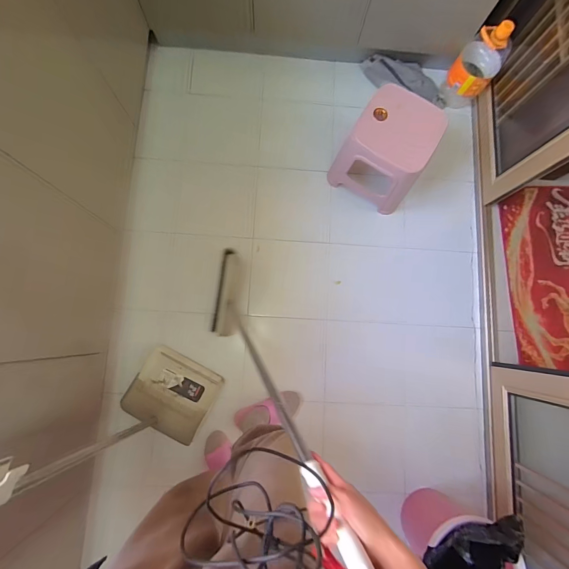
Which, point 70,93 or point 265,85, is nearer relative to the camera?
point 70,93

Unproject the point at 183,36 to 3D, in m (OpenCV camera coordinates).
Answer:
(-0.399, -0.976, 1.277)

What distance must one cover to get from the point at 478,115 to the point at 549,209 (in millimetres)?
459

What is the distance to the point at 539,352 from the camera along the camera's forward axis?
3.873 feet

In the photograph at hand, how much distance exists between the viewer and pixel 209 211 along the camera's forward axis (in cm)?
123.5

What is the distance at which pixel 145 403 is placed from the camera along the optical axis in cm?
104.9

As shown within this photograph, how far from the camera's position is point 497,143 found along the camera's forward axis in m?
1.20

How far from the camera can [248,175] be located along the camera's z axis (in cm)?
127.0

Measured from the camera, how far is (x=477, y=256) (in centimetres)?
123.4

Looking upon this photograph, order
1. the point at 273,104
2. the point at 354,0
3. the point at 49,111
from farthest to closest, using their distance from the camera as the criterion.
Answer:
the point at 273,104 > the point at 354,0 > the point at 49,111

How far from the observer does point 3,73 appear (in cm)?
70.3

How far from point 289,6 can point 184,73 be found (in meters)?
0.47

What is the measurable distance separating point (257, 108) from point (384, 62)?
21.48 inches

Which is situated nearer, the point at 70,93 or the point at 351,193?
the point at 70,93

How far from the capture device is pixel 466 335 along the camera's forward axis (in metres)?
1.23

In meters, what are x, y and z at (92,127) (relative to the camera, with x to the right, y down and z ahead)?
(-0.591, -0.483, 0.999)

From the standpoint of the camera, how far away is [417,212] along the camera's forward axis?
126.6 cm

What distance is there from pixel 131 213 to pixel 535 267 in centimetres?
152.9

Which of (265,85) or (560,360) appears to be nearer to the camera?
(560,360)

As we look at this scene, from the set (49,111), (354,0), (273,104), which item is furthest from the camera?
(273,104)

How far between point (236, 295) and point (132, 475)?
26.76 inches

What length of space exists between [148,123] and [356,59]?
87.4 centimetres

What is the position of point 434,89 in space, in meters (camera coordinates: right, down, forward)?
(0.604, -0.785, 1.307)
